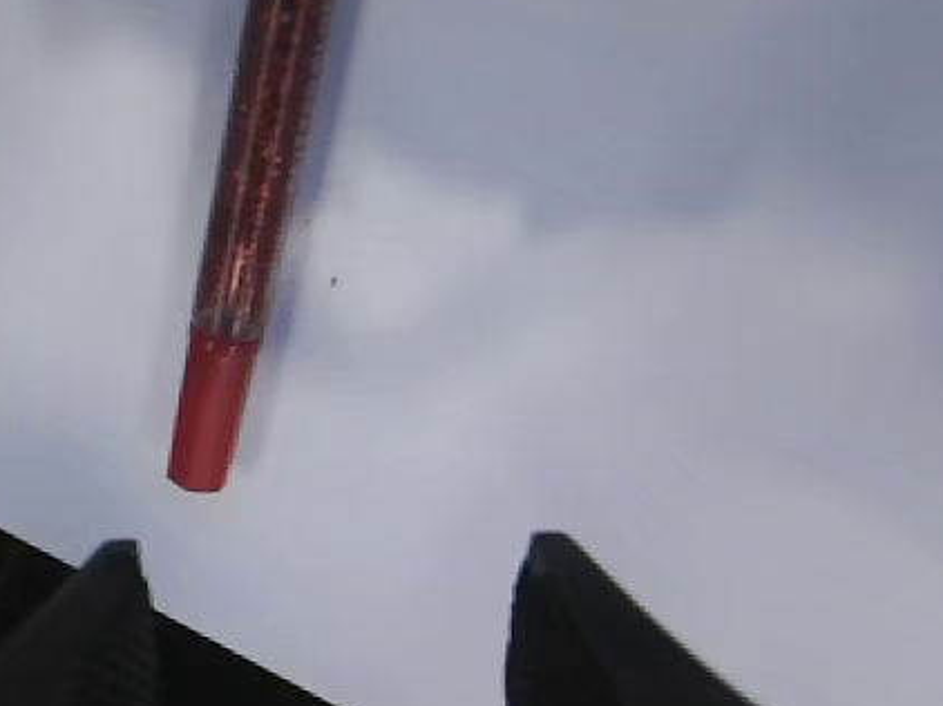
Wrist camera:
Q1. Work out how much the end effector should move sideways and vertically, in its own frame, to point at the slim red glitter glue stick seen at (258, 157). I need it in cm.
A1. left 1.0 centimetres / up 2.4 centimetres

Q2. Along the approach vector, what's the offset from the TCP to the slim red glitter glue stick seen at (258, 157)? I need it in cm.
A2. about 8.4 centimetres

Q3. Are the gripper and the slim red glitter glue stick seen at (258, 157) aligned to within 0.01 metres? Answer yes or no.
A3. no

